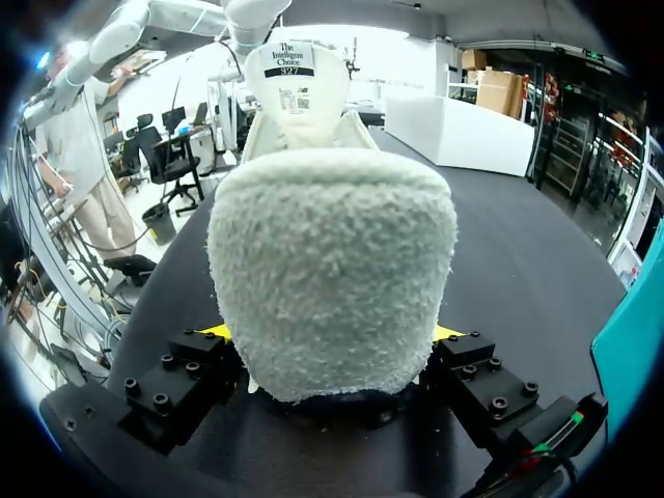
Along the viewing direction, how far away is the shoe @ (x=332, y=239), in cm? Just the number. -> 4.6
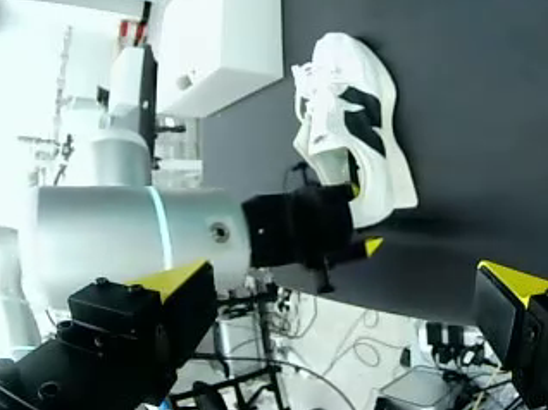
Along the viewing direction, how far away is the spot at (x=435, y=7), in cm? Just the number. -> 38.9
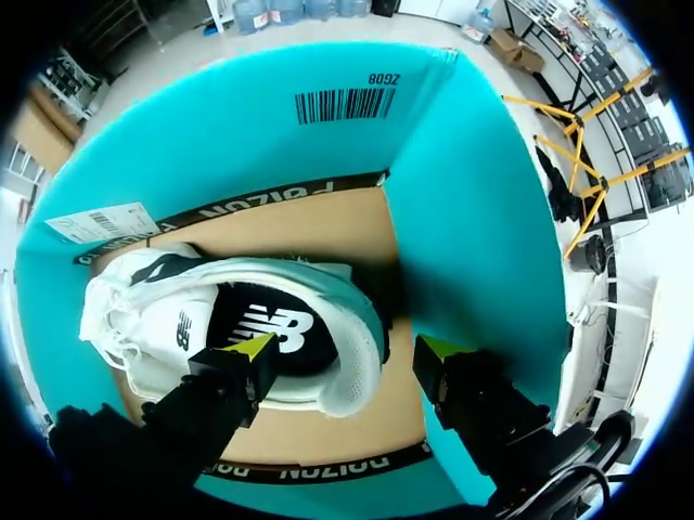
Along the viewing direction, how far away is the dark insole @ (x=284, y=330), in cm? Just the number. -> 13.9
